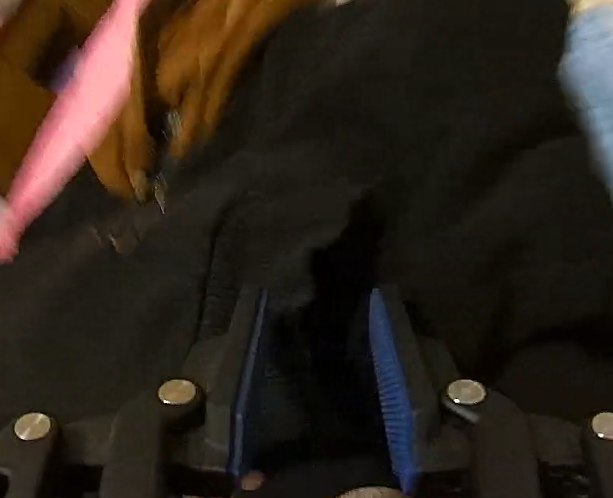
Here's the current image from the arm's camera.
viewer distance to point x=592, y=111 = 155 mm
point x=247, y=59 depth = 275 mm
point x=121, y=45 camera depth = 564 mm
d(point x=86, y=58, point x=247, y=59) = 552 mm
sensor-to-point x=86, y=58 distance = 681 mm
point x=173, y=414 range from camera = 74 mm
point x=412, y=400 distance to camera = 77 mm
